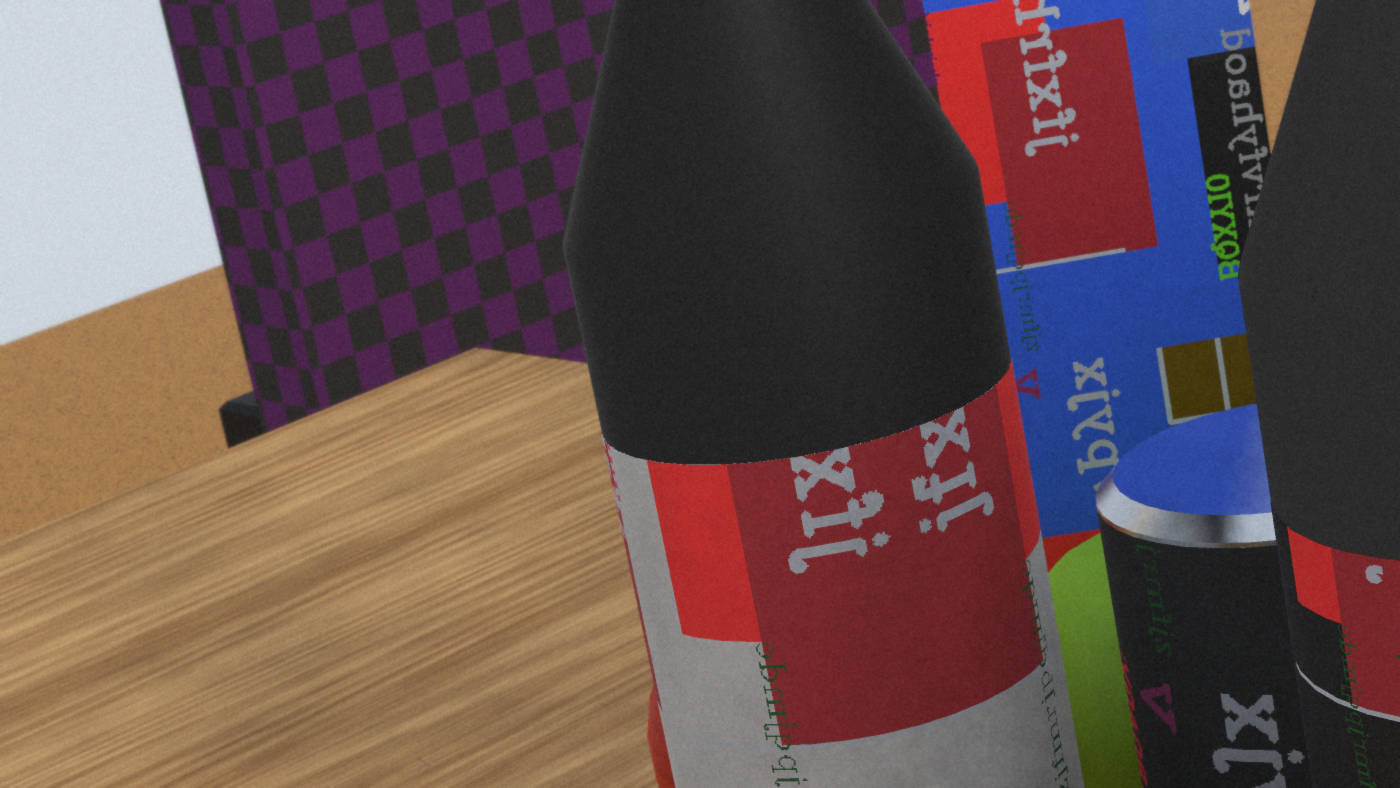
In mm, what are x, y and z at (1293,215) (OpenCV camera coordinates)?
(84, -25, 457)

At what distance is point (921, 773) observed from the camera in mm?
570

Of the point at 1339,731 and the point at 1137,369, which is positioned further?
the point at 1137,369

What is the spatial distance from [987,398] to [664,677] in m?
0.079

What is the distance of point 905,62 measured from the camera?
56.6 cm

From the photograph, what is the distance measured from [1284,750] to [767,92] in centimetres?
16.7

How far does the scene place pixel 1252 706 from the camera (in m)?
0.607

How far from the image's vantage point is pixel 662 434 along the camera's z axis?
0.561 m

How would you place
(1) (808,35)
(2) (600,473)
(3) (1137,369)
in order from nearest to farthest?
(1) (808,35) → (3) (1137,369) → (2) (600,473)

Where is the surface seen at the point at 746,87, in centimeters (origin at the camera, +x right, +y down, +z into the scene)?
(0.8, -5.2, 54.5)

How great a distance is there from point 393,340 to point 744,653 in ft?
3.707

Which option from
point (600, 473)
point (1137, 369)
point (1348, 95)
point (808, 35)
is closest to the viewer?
point (1348, 95)

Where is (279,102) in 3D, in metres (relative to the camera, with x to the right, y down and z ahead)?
(-0.212, -0.147, 1.622)

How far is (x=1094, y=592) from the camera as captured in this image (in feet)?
2.292

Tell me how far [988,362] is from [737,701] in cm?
7.5

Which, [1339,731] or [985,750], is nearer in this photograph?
[1339,731]

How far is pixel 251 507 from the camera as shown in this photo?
1.106m

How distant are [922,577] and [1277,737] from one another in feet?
0.295

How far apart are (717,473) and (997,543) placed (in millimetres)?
53

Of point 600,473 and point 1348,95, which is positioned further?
point 600,473

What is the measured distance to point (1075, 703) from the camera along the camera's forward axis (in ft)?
2.278

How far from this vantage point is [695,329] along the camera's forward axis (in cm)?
54.9

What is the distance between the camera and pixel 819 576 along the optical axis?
0.558m
